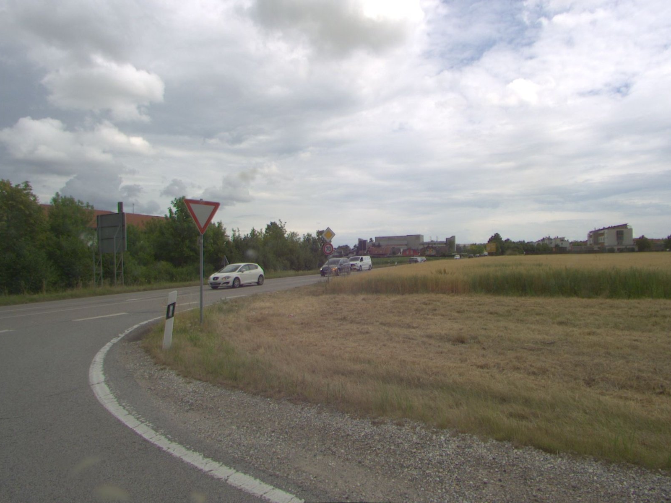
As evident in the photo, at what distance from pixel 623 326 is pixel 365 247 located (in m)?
57.4

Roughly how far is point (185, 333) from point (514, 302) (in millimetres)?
10021

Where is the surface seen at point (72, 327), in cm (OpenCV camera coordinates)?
(-612, 170, 977)

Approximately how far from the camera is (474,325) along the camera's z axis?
9.34 m

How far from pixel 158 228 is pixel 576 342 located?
41.4 meters

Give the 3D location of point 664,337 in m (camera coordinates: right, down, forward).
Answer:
(6.50, 1.63, 7.90)

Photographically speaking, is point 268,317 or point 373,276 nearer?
point 268,317

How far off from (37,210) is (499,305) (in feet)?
103

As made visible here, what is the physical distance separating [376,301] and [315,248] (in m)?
54.0

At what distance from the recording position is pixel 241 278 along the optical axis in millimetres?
24995

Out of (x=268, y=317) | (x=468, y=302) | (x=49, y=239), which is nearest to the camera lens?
(x=268, y=317)

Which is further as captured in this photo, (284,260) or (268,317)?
(284,260)

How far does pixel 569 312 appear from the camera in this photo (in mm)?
11272

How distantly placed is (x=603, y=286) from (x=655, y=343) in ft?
28.1

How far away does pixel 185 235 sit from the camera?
42989mm

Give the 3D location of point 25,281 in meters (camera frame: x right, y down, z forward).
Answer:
(-19.69, 1.87, 26.73)

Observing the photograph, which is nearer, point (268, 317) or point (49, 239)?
point (268, 317)

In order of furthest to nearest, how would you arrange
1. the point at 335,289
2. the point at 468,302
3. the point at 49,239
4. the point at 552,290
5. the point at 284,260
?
the point at 284,260 → the point at 49,239 → the point at 335,289 → the point at 552,290 → the point at 468,302

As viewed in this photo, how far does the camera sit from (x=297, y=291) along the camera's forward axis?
61.5 ft

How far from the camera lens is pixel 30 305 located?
58.1ft

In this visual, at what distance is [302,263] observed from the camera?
60.0 meters

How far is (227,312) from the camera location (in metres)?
11.9

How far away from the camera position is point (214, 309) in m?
12.0
